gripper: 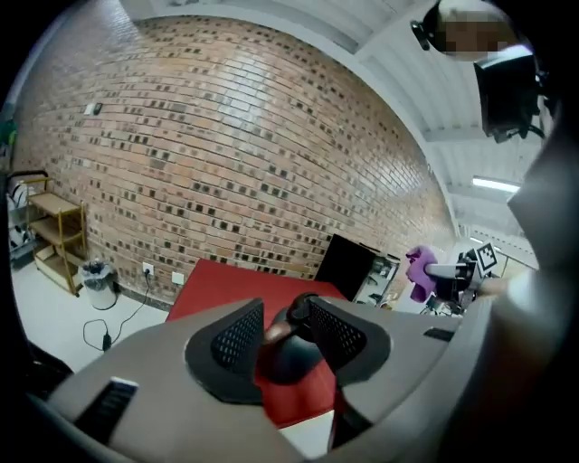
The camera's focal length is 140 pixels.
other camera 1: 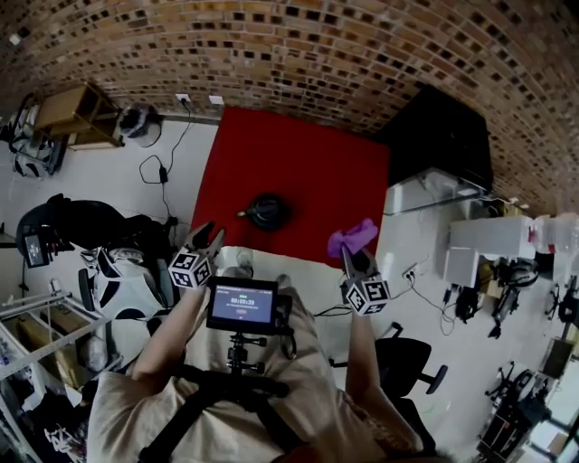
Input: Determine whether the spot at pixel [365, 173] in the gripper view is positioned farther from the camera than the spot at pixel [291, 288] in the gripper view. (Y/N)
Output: Y.
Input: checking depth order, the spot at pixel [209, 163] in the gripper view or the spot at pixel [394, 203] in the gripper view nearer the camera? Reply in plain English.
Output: That would be the spot at pixel [209, 163] in the gripper view.
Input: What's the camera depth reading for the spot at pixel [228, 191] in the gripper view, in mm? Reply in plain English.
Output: The spot at pixel [228, 191] in the gripper view sits about 761 millimeters away.
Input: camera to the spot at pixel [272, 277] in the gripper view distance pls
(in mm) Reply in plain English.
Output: Estimated at 683 millimeters.
